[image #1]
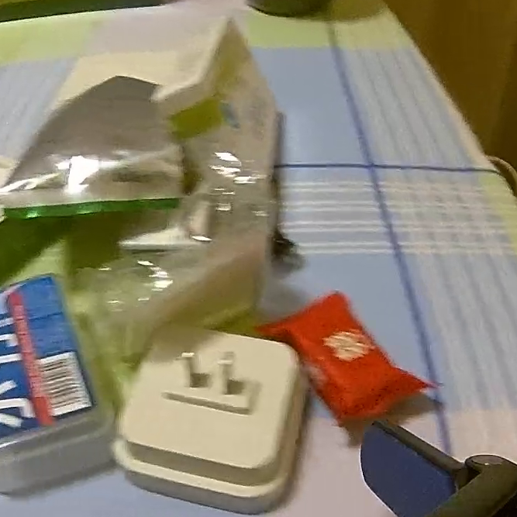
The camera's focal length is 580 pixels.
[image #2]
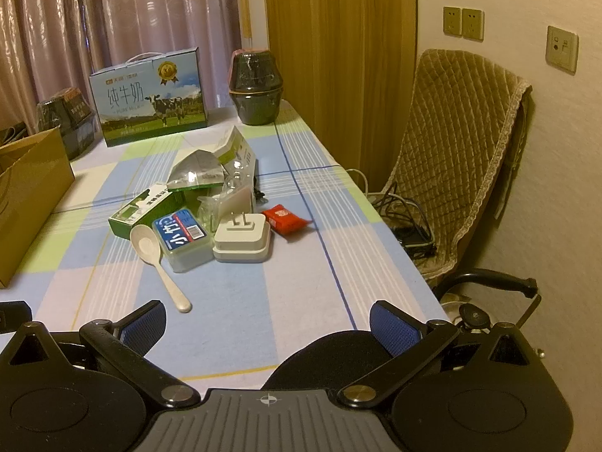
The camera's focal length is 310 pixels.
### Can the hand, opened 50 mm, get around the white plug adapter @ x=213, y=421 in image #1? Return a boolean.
false

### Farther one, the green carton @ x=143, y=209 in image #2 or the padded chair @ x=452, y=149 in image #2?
The padded chair sits farther back.

